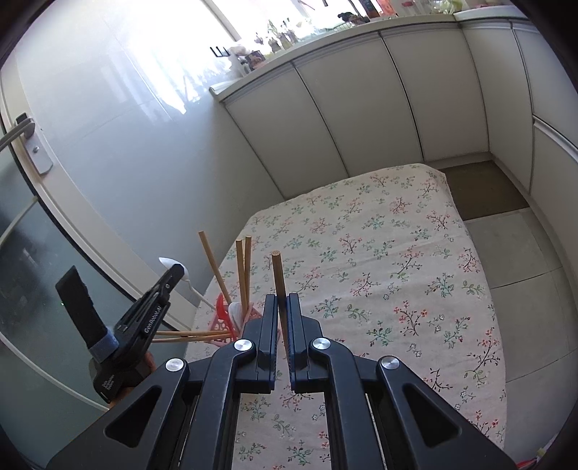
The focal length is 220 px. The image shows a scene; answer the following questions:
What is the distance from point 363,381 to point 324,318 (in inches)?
12.46

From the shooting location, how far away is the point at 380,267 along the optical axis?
379 millimetres

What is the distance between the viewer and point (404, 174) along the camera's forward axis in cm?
50.6

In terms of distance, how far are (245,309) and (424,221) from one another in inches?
14.99

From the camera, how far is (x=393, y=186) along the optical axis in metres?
0.500

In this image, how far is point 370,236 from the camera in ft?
1.447

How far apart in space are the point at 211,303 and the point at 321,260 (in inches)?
11.40

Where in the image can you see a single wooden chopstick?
(278, 277)

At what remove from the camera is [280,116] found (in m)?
0.918

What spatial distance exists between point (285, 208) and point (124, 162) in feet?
1.730

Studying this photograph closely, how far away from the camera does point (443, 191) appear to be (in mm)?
411

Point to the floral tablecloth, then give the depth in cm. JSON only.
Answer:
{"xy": [379, 271], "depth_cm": 37.4}

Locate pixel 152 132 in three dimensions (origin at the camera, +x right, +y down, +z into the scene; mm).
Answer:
(-442, -380, 591)

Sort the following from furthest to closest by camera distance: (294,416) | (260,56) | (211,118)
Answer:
(260,56) → (211,118) → (294,416)

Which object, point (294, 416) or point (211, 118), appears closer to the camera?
point (294, 416)

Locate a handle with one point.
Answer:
(25,141)

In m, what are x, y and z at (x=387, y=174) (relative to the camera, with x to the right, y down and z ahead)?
(0.287, -0.192, 0.534)

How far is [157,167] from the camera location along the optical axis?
0.607m

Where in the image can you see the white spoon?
[168,261]

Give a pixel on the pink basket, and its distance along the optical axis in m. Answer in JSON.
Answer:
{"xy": [221, 322], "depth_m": 0.355}

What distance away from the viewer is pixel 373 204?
1.625ft

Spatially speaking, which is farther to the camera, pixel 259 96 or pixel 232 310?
pixel 259 96
